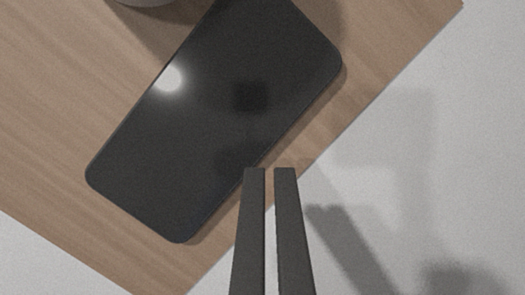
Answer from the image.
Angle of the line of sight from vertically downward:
12°
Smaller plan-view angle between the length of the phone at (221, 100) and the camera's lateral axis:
49°
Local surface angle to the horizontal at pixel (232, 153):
0°
